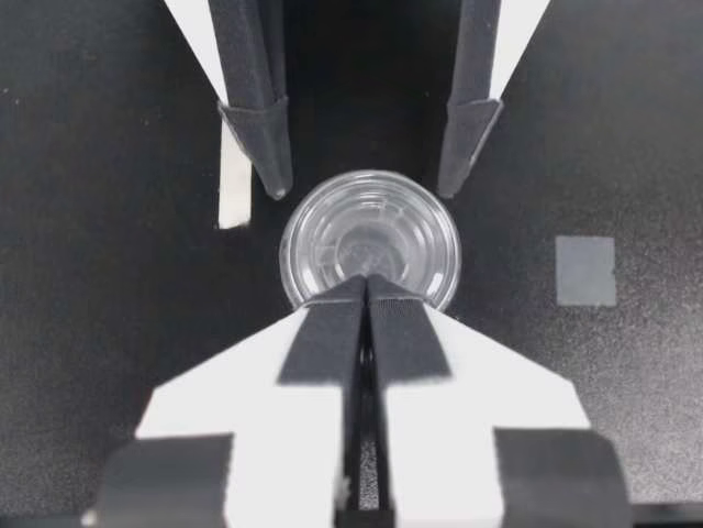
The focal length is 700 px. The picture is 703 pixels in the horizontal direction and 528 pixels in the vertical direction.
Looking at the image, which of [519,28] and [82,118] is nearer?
[519,28]

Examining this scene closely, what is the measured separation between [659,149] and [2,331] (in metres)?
0.203

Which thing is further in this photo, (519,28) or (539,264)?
(539,264)

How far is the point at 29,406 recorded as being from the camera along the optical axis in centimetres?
19.4

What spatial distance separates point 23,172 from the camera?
0.662 feet

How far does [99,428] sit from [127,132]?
0.085 meters

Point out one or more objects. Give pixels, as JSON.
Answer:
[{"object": "cup", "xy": [371, 232]}]

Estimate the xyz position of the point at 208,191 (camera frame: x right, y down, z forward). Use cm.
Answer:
(-4.8, -2.0, 20.6)

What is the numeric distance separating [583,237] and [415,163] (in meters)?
0.056

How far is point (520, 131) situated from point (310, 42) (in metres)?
0.070

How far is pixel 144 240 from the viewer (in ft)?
0.665

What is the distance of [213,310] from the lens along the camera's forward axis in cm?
20.2

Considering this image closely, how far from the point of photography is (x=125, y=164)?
0.205 m

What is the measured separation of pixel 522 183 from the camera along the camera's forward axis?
0.704ft

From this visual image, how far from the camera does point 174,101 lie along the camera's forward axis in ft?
0.682

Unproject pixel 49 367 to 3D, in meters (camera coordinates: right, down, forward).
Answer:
(-0.091, 0.030, 0.196)

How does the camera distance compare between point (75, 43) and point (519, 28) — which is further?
point (75, 43)

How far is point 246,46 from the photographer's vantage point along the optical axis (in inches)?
5.98
